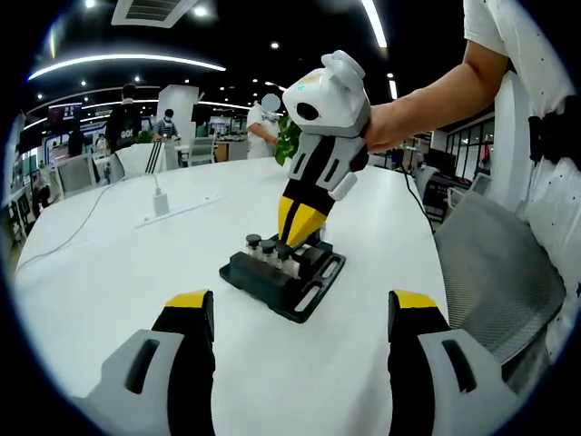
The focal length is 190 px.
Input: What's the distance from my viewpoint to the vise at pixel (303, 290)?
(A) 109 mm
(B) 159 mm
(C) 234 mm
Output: C
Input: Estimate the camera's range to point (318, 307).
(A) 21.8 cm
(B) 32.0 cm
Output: A
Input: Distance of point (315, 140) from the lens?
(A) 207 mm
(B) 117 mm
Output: A
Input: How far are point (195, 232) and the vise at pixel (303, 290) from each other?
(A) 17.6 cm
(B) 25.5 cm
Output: B
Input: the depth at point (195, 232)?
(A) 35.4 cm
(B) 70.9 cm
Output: A
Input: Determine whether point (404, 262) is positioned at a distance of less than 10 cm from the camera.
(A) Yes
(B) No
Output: B
